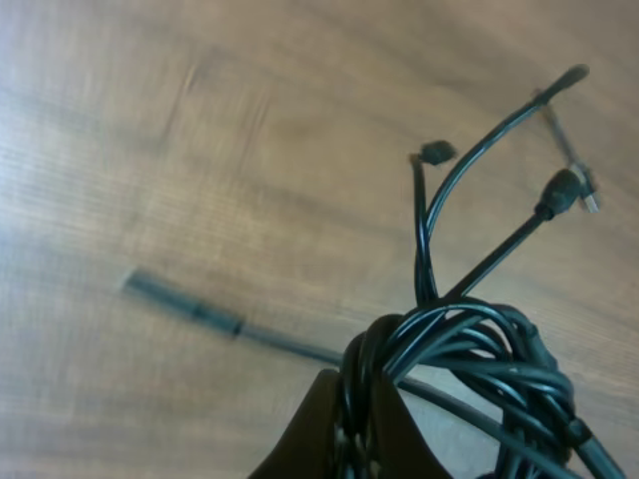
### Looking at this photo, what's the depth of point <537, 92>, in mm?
292 millimetres

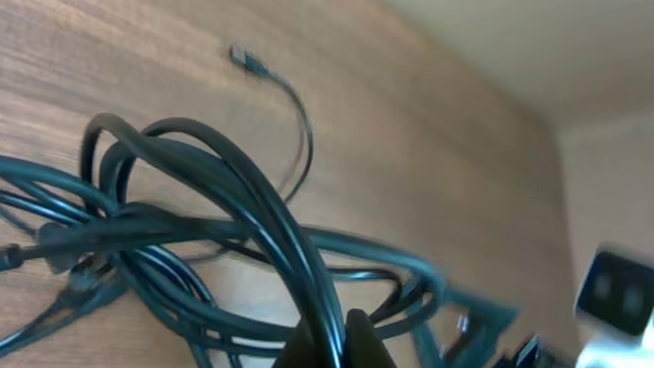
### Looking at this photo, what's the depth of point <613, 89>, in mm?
702 millimetres

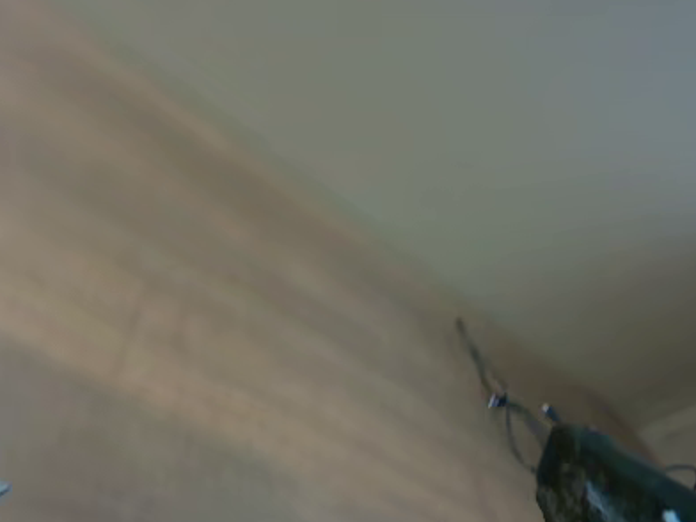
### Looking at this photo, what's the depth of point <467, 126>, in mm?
687 millimetres

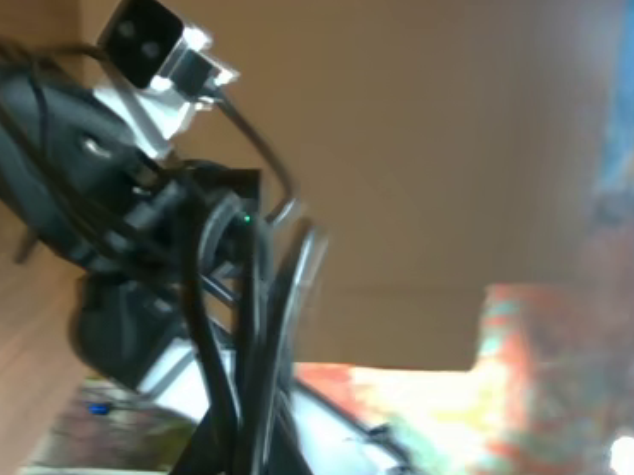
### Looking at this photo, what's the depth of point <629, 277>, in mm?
2355 millimetres

